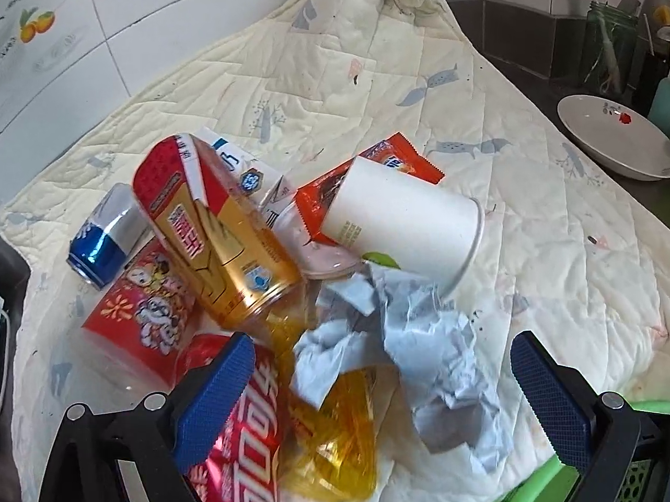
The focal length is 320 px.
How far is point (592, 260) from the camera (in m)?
0.218
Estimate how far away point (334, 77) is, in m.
0.334
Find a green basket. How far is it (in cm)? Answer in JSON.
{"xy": [553, 482], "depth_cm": 15.6}
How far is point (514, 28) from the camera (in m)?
0.452
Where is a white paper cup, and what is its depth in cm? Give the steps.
Location: (393, 218)
Edge pixels: (337, 191), (473, 254)
Span in pixels = √((473 − 337)² + (254 − 191)²) = 150 px
Physical span ≈ 8.3 cm
Depth = focal length × physical span / span in pixels = 320 × 8.3 / 150 = 17.7 cm
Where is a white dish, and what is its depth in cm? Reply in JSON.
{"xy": [614, 135], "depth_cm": 32.9}
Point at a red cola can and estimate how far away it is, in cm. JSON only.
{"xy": [237, 487], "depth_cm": 10.5}
